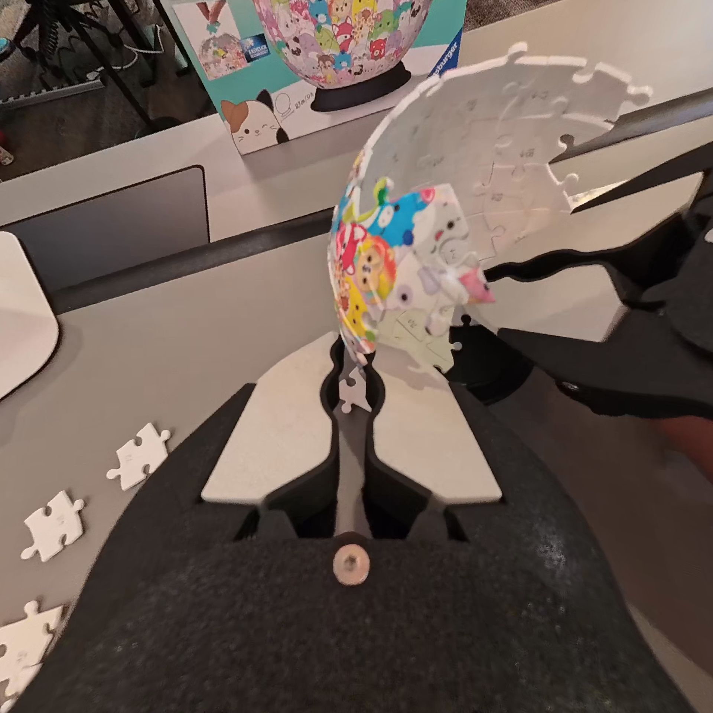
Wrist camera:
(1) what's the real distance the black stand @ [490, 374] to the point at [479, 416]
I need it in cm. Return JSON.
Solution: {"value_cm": 8.4}
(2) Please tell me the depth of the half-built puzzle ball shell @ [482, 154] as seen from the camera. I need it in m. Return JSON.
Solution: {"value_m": 0.128}
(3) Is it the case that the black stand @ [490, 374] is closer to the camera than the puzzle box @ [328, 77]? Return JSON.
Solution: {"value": true}
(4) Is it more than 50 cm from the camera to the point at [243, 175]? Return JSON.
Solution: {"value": false}
